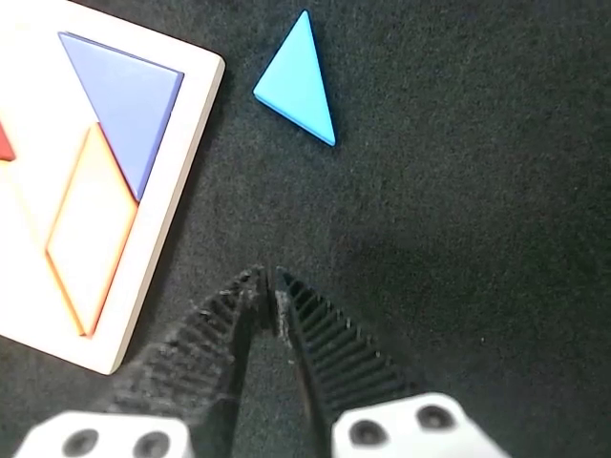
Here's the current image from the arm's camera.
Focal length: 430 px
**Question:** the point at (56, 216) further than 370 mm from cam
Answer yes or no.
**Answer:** no

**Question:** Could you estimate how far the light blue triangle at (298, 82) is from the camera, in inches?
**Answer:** 6.0

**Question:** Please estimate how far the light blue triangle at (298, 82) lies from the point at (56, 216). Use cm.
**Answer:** 9.9

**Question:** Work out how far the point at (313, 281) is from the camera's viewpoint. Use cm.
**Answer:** 16.0

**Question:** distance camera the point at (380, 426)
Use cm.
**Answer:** 7.6

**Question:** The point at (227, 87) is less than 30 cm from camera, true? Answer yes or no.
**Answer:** yes

